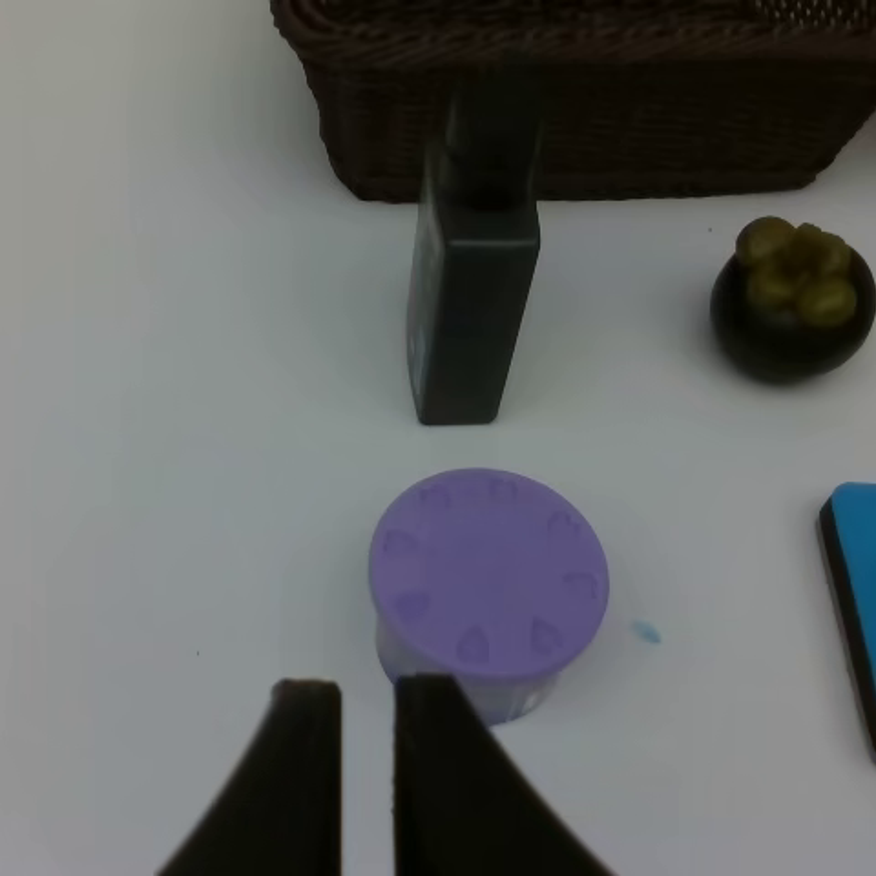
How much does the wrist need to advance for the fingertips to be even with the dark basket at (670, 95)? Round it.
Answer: around 38 centimetres
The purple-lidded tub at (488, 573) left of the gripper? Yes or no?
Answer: no
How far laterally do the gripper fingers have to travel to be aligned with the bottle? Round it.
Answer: 4 centimetres right
